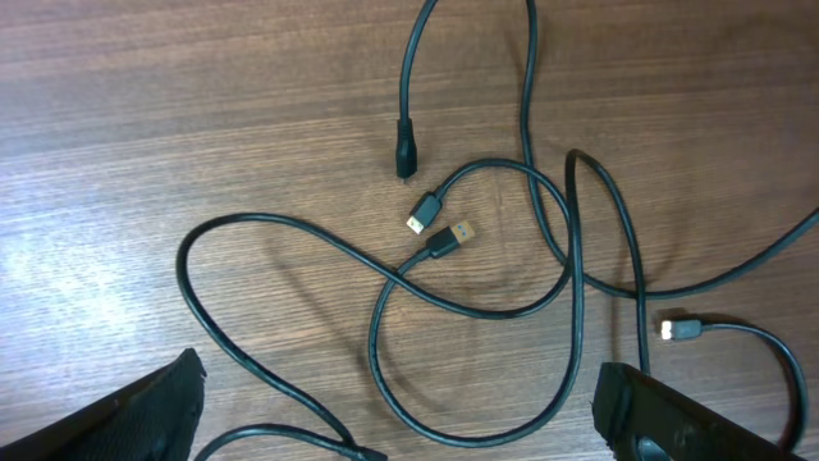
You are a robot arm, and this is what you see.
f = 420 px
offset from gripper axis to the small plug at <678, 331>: 0.184 m to the right, 0.107 m down
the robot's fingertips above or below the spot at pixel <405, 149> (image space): below
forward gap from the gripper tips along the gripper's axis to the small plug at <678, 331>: 0.154 m
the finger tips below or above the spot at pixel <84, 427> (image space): above
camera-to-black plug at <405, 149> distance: 0.263 m
